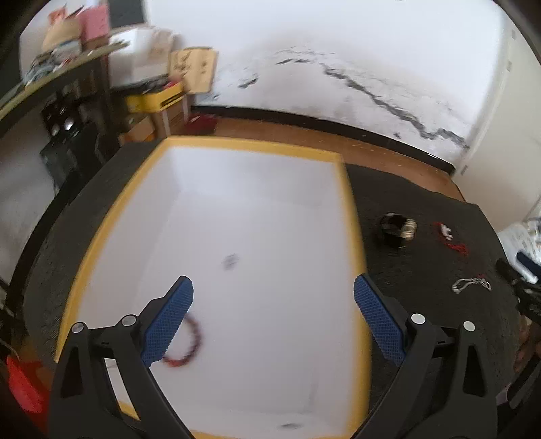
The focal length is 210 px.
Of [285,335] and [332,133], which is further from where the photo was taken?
[332,133]

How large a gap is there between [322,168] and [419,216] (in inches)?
10.93

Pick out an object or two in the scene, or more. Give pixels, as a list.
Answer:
- silver chain (472, 284)
- black-and-white bracelet (397, 228)
- red bead bracelet (192, 349)
- red-corded charm (450, 238)

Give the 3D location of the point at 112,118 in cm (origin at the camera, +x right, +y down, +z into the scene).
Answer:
(-67.3, -42.6, 61.0)

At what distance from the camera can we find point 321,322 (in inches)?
8.87

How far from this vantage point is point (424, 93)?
1040mm

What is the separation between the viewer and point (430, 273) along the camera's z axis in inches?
11.01

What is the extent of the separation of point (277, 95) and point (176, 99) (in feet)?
2.35

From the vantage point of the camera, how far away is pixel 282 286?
25.2cm

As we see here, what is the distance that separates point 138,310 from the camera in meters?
0.20

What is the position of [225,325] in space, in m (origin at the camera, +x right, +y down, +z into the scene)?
(-0.053, 0.123, 0.213)

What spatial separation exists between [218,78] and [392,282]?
63.80 inches

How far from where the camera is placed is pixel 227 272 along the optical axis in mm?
256

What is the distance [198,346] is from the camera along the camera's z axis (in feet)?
0.63

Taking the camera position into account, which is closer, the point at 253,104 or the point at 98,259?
the point at 98,259

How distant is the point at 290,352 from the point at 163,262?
0.652ft

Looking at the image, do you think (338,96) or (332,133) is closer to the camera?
(338,96)

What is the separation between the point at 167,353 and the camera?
0.18 m
